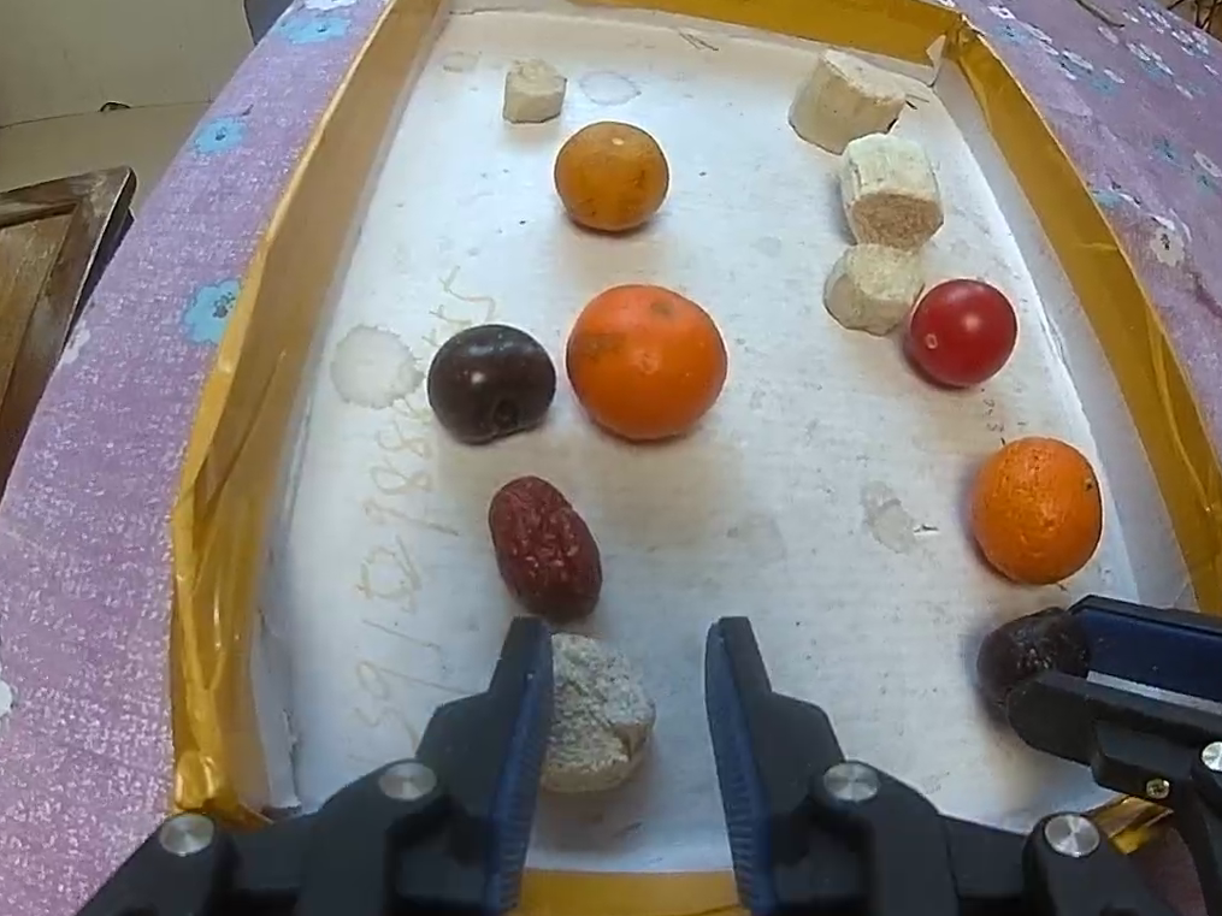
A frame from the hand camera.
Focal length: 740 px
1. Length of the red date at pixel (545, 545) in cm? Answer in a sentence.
It's about 3.0 cm long.
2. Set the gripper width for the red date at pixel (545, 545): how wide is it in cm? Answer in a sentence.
I'd put it at 1.9 cm.
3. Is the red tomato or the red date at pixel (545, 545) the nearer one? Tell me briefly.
The red date, it seems.
